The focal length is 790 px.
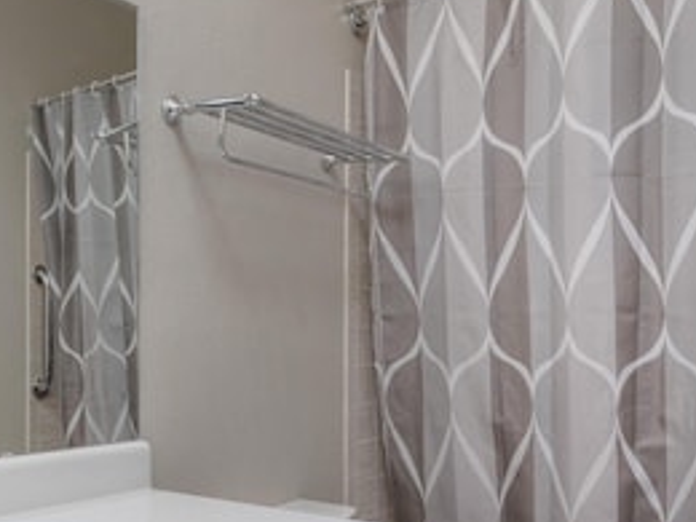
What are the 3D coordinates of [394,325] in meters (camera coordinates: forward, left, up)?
(2.07, -0.11, -0.17)

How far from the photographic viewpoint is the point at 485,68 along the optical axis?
2010 mm

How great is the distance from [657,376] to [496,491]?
44 centimetres

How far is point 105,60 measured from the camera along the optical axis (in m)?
1.40

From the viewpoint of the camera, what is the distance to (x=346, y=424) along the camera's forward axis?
202cm

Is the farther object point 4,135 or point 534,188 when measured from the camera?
point 534,188

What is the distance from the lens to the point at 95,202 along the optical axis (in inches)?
53.5

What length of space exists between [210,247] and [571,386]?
0.87 metres

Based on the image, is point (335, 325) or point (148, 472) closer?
point (148, 472)

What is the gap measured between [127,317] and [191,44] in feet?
1.88

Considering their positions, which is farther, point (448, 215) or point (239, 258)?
point (448, 215)

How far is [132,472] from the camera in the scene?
1326 mm

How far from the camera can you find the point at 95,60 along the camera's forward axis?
4.52 ft

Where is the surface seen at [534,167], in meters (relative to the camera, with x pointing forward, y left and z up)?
(1.93, -0.41, 0.20)

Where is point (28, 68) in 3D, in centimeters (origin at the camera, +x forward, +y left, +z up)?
(128, 53, 32)

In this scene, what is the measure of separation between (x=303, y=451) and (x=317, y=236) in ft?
1.72

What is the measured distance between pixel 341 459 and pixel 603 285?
733 millimetres

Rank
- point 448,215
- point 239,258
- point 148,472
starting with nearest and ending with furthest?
point 148,472
point 239,258
point 448,215

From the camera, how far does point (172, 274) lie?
148cm

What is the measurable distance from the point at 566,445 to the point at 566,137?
2.26 ft

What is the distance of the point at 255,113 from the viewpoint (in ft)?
5.24

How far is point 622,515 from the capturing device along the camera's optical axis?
1.78 meters

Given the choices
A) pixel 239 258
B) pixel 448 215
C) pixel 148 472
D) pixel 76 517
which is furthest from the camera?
pixel 448 215
